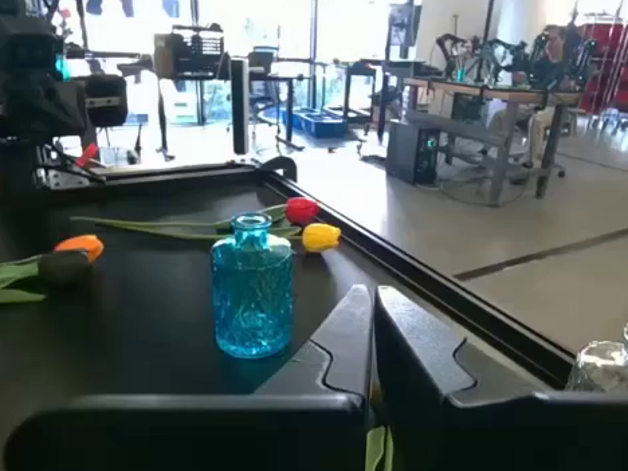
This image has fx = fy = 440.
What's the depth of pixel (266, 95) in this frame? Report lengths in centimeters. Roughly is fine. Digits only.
480

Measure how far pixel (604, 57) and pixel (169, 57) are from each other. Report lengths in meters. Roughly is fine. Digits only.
5.15

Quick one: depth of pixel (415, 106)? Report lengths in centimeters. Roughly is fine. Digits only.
396

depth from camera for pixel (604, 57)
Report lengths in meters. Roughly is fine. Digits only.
5.24

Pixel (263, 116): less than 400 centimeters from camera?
no

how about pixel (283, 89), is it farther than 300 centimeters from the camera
yes

